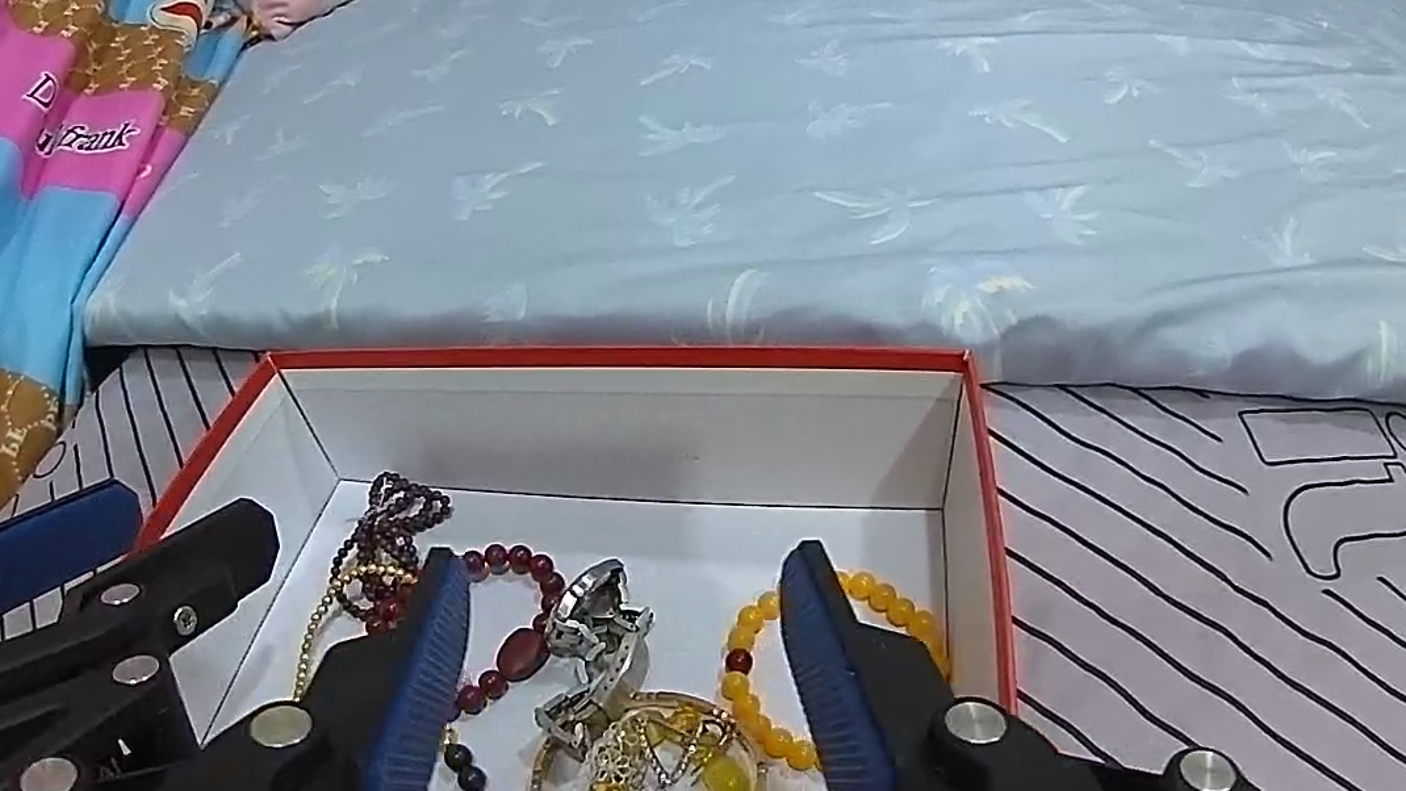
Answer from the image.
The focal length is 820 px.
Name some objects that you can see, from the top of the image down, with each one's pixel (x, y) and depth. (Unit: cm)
1. silver metal jewelry: [594, 626], 22.0 cm
2. dark red bead bracelet: [524, 652], 22.5 cm
3. gold bangle: [777, 743], 19.1 cm

